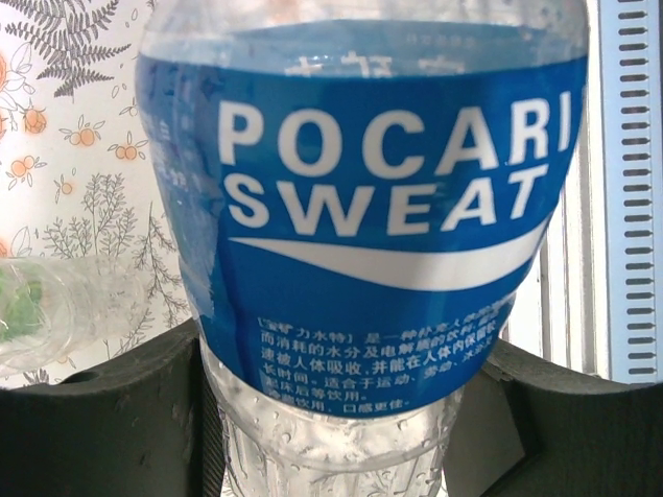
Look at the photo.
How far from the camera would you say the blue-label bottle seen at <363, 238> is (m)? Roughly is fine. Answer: about 0.06 meters
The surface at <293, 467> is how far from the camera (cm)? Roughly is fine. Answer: about 9 centimeters
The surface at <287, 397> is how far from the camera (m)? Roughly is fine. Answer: about 0.07 meters
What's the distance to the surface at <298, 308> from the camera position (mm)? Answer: about 61 millimeters
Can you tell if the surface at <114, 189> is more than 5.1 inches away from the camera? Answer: yes
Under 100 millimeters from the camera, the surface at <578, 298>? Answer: no
